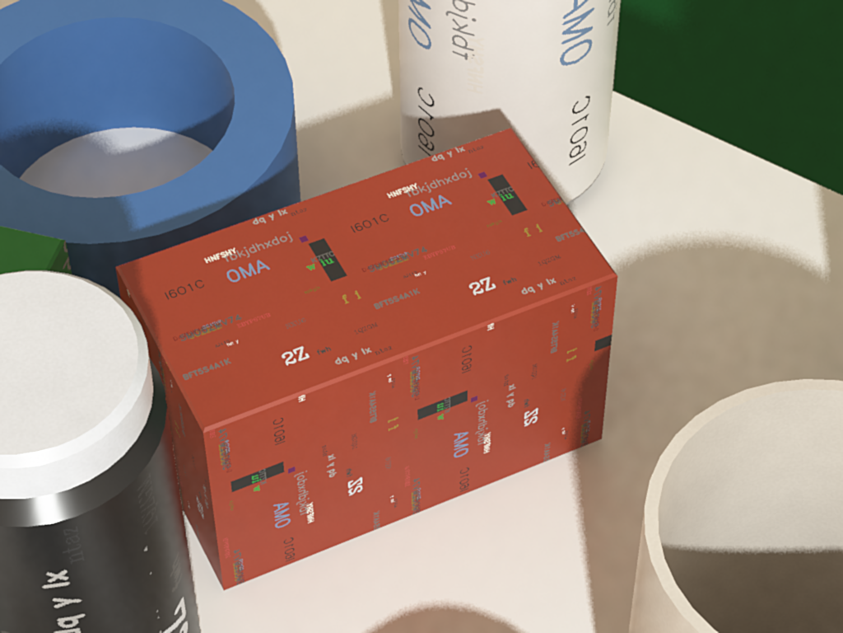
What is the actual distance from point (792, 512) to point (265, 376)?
0.14m

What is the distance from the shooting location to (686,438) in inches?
19.83

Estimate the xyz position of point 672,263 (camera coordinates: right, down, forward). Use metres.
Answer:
(0.077, -0.016, 0.686)

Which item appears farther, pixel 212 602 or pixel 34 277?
pixel 212 602

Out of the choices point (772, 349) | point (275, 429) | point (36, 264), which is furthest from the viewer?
point (772, 349)

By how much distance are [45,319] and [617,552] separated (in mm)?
197

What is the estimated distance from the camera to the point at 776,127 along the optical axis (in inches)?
47.75

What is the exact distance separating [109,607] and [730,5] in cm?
73.6

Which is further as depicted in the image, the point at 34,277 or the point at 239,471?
the point at 239,471

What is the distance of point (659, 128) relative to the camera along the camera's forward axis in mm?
723

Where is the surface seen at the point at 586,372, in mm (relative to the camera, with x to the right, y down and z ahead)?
(45, 15, 613)

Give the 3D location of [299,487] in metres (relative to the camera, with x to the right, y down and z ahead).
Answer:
(-0.032, 0.045, 0.590)

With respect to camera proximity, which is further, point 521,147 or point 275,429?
point 521,147

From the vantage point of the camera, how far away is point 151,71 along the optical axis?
70.4 cm

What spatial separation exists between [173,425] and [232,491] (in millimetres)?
28

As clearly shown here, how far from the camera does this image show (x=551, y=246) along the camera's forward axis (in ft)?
1.94

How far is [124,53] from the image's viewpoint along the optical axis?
69.9cm

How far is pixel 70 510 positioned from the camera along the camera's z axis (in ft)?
1.58

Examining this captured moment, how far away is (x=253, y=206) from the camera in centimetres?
64.9

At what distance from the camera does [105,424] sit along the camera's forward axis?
475 millimetres

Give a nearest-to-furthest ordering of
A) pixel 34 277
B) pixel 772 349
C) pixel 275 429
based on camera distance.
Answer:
pixel 34 277
pixel 275 429
pixel 772 349

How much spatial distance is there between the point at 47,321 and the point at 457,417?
0.14 metres

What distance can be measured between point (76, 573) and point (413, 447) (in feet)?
0.42
